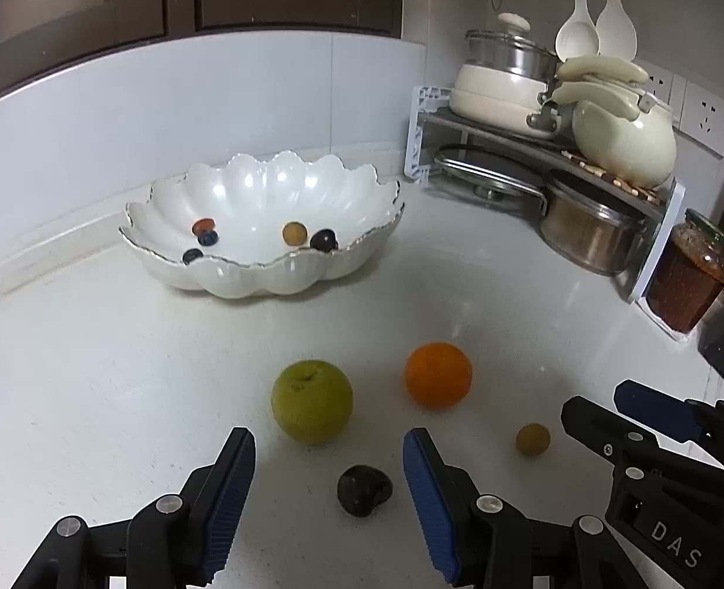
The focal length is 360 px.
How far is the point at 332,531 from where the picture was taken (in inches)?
6.28

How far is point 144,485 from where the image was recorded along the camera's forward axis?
0.16m

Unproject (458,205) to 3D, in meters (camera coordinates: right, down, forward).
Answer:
(0.149, -0.138, 0.529)

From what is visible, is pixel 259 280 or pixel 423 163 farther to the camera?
pixel 423 163

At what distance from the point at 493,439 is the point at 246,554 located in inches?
6.64

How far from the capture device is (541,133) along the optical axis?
1.376ft

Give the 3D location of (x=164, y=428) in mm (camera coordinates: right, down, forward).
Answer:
(-129, 85, 197)

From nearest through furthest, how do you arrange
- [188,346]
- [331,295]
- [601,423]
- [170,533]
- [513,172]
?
[170,533], [601,423], [188,346], [331,295], [513,172]

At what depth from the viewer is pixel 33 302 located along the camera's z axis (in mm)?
288

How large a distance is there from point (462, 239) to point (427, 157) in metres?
0.21

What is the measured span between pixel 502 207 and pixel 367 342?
0.40 meters

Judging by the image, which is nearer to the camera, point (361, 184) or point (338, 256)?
point (338, 256)

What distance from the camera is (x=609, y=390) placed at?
25.5 cm

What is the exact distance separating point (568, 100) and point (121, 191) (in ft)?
1.89

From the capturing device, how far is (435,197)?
1.791 feet

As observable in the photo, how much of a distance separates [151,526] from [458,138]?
708mm

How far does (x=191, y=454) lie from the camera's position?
186mm

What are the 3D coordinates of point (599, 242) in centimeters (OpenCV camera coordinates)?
(30.9, -7.8, 39.3)

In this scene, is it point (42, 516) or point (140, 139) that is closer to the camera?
point (42, 516)

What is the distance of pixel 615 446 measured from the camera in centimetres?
10.7

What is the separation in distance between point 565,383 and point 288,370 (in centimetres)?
22.3

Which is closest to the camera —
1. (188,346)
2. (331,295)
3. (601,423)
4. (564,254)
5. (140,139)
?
(601,423)

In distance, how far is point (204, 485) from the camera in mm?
76
